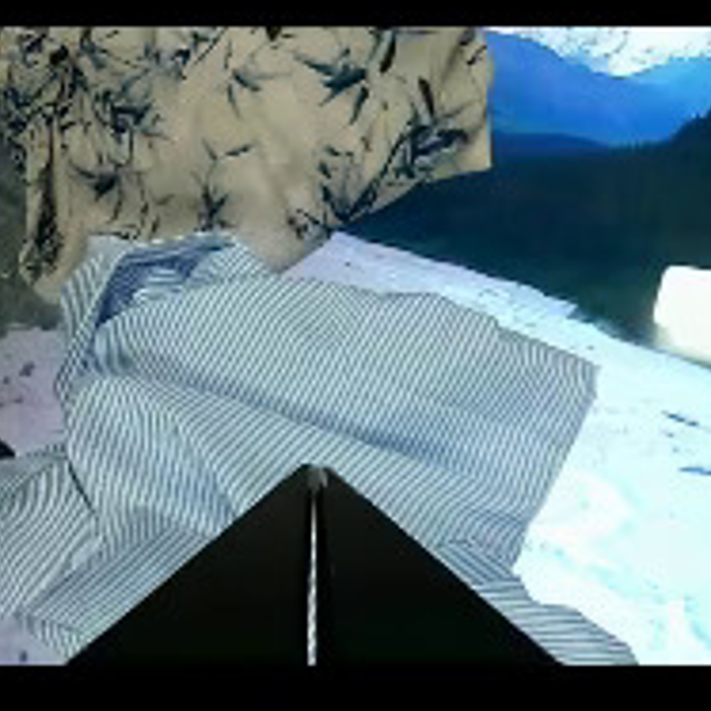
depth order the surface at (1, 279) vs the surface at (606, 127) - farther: surface at (1, 279)
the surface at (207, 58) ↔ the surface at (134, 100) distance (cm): 7
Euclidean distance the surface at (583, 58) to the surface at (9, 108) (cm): 47
